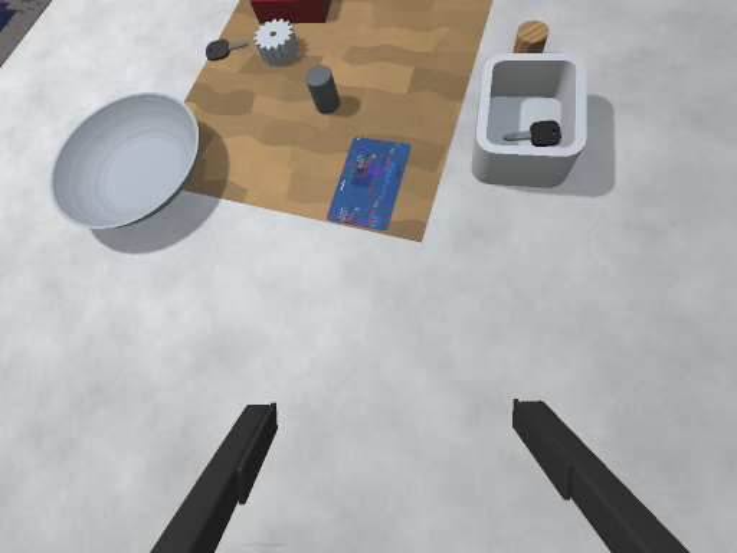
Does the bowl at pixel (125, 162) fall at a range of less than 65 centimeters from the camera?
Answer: Yes.
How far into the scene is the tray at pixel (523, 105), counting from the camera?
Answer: 33.5 centimeters.
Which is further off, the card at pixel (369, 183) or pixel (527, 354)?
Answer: The card at pixel (369, 183).
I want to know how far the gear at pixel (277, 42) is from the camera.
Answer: 38.2 centimeters.
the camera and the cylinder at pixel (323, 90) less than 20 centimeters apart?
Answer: No.
